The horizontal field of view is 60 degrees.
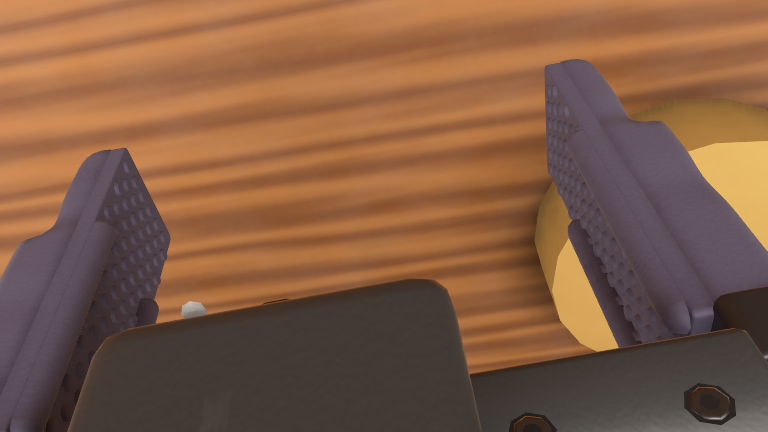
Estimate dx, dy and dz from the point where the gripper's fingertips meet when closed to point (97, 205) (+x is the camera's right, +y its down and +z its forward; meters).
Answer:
(-0.048, 0.012, -0.024)

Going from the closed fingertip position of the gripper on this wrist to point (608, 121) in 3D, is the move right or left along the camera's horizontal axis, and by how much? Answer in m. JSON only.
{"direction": "right", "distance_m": 0.051}

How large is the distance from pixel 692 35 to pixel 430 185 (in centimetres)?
17.2

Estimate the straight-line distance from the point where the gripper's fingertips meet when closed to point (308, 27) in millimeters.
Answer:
224

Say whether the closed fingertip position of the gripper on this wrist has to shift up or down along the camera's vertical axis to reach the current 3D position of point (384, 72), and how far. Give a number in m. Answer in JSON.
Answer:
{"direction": "up", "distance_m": 0.067}

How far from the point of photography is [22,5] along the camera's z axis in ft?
1.139

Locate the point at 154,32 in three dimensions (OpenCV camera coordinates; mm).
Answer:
(-123, -98, 359)

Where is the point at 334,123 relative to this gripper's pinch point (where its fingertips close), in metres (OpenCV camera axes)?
(-0.020, -0.041, 0.239)

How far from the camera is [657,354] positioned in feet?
0.236

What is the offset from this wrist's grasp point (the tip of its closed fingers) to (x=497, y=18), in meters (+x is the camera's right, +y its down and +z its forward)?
(0.071, -0.093, 0.205)

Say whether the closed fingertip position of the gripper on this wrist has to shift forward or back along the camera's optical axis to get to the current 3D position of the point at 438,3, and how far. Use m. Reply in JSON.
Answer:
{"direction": "forward", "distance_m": 0.198}

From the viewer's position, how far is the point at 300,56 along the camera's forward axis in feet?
1.215

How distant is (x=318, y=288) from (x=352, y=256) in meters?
0.038

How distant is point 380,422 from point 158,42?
356 mm

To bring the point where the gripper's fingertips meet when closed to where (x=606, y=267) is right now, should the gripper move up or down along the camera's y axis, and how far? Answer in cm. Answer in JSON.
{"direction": "down", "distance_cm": 2.4}

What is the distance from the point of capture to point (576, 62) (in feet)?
0.469

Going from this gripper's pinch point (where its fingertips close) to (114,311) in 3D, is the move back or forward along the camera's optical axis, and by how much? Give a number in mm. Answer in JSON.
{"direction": "back", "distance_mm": 28}

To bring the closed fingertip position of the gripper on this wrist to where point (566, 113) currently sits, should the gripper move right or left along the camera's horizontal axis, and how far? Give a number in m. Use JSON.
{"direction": "right", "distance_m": 0.045}

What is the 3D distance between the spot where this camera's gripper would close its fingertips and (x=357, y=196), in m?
0.272

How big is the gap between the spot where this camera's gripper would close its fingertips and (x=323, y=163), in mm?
258
